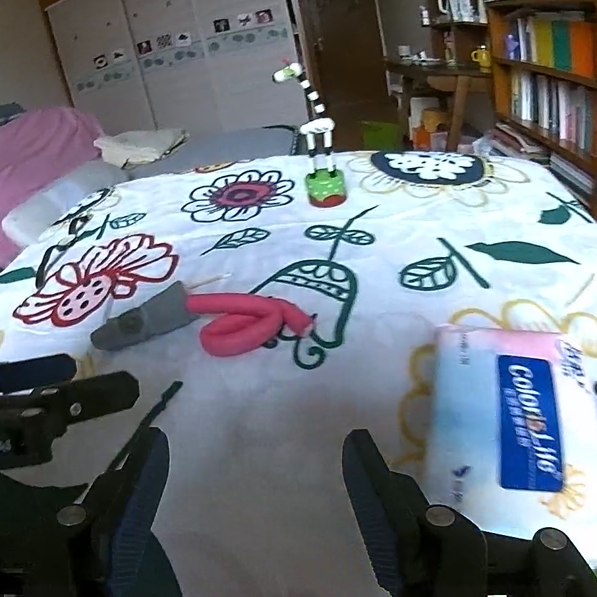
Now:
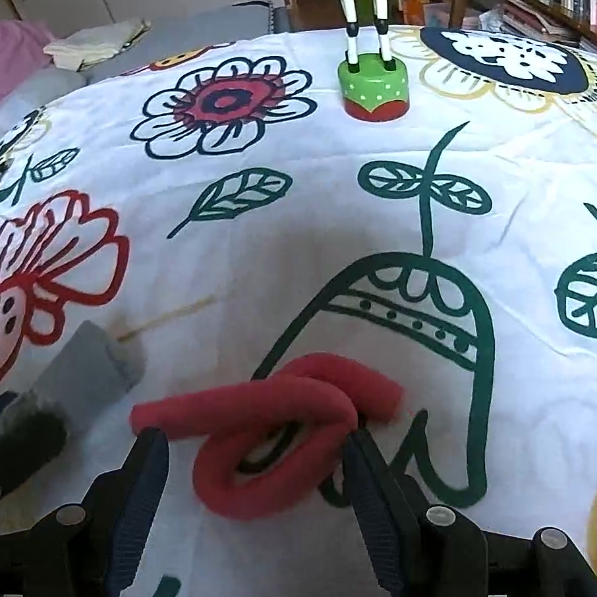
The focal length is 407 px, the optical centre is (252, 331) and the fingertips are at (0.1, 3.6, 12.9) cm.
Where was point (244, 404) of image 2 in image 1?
[229, 301]
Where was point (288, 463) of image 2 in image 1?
[248, 332]
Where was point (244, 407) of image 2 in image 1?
[227, 306]
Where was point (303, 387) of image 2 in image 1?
[258, 301]
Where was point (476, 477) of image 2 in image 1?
[338, 337]
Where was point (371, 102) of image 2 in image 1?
[321, 195]
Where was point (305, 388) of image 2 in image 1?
[259, 301]
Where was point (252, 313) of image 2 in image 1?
[238, 283]
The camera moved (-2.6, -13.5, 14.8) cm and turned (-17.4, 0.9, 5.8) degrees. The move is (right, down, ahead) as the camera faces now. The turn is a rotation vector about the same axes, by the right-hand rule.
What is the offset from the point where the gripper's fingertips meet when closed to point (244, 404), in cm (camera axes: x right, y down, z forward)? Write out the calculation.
Match in image 1: (229, 301)
Lens distortion: small
With the camera's turn undone = (229, 301) rotated by (17.4, -0.9, -5.8) degrees = (211, 173)
Shift in y = 173 - 404 = -231 px
Pixels from centre = 173 - 331 = -158 px
Depth = (focal length * move down - pixels from centre * move ahead) / shift = (407 * (-13.5) - (-158) * 14.8) / (-231) = (-5494.5 - (-2338.4)) / (-231) = -3156.1 / (-231) = 13.7 cm
Right of the camera = (x - centre x) * depth / focal length = (244 - 252) * 13.7 / 407 = -0.3 cm
Down from the camera = (y - centre y) * depth / focal length = (404 - 331) * 13.7 / 407 = 2.5 cm
Offset = (right, down, depth) - fingertips = (-0.3, 2.5, 13.7) - (0.1, 3.6, 12.9) = (-0.4, -1.1, 0.8) cm
Between the fingers? maybe
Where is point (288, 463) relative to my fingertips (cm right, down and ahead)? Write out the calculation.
Match in image 1: (248, 332)
Lens distortion: small
With the camera's turn undone = (248, 332) rotated by (17.4, -0.9, -5.8) degrees = (235, 206)
Shift in y = 206 - 463 = -257 px
Pixels from centre = 206 - 331 = -125 px
Depth = (focal length * move down - pixels from centre * move ahead) / shift = (407 * (-13.5) - (-125) * 14.8) / (-257) = (-5494.5 - (-1850)) / (-257) = -3644.5 / (-257) = 14.2 cm
Right of the camera: about 1.3 cm
Down from the camera: about 4.8 cm
Offset = (right, down, depth) - fingertips = (1.3, 4.8, 14.2) - (0.1, 3.6, 12.9) = (1.2, 1.2, 1.3) cm
Between the fingers? maybe
